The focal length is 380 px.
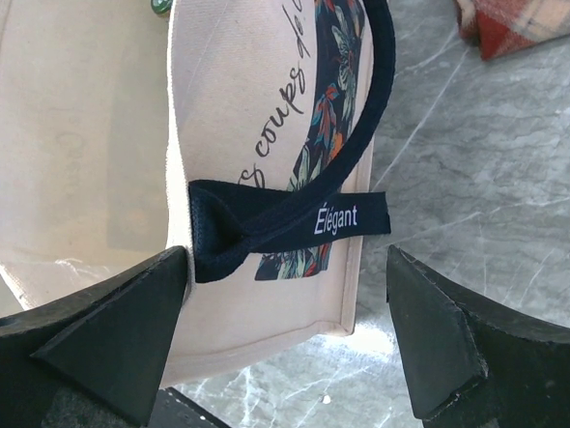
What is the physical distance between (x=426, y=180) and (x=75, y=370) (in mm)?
299

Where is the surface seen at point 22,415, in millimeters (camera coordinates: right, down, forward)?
(-45, 35, 67)

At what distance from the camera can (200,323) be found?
0.181 m

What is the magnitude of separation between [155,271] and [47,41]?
0.230m

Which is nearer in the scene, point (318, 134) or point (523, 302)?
point (318, 134)

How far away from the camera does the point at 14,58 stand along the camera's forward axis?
244 millimetres

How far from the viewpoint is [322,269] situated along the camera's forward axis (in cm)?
31.4

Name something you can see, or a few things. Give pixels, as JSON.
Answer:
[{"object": "navy handle", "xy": [299, 219]}]

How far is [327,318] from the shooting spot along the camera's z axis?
0.336m

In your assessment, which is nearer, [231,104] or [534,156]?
[231,104]

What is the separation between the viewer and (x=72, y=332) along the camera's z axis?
76 millimetres

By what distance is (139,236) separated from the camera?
311 mm

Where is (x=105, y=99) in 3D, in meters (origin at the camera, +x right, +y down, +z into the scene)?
(-0.137, -0.087, 0.293)

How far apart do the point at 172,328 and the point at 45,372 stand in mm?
66

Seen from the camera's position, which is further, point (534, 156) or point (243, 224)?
point (534, 156)

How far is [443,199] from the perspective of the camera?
311 millimetres

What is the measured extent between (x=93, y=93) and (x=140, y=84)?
0.042 m

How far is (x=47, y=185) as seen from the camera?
0.255 m
